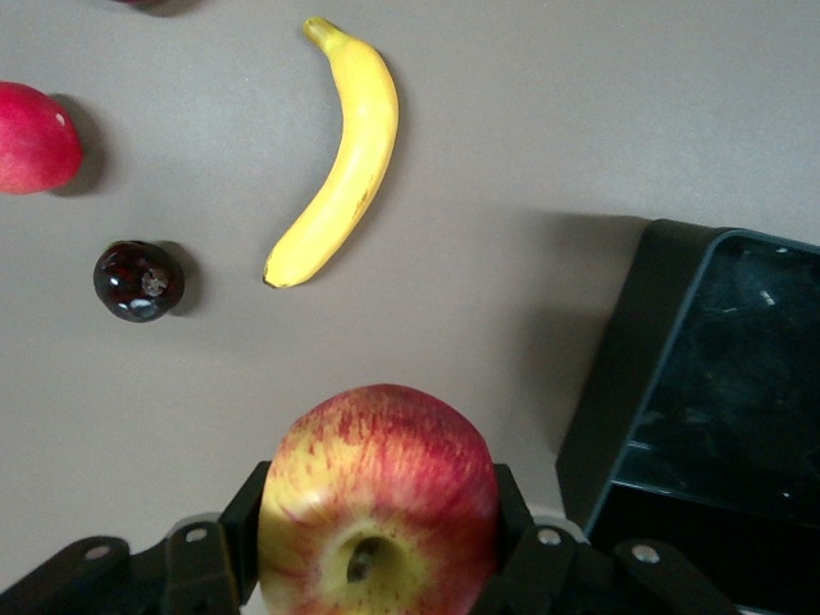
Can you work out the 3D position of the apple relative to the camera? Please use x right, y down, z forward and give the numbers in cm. (-0.8, 4.5, 12.3)
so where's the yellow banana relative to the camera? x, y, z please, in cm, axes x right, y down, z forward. (-4.9, -10.8, 33.6)
